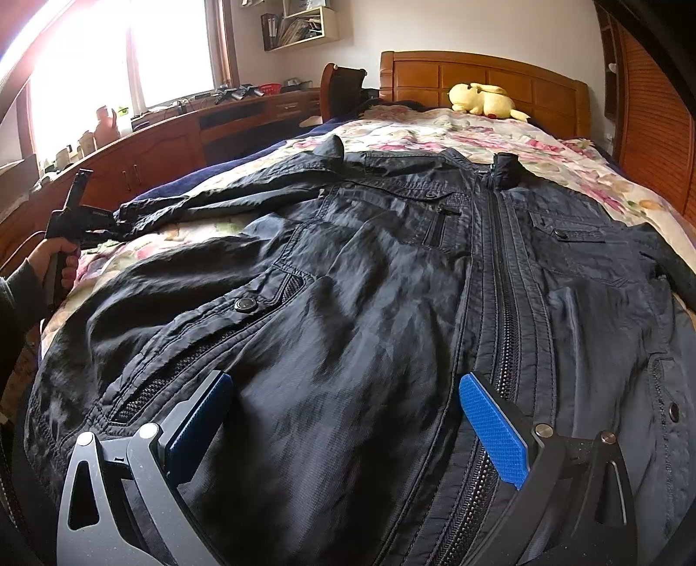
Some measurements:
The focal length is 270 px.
What is the depth value of the jacket near (370, 305)? I need it in inches. Digits only.

6.1

How far does the camera sit from the point at (239, 120)? I need it in inches. Digits only.

42.9

How far from the camera would you say the point at (298, 379) is? I need it in inches. Digits only.

4.4

whether the point at (197, 437) is farther from the viewer than the point at (379, 100)
True or false?

false

Find out if the point at (497, 259) is farther than 3 in from the camera
True or false?

true

Quick one: depth of the point at (281, 271)? I need it in inches. Digits only.

7.2

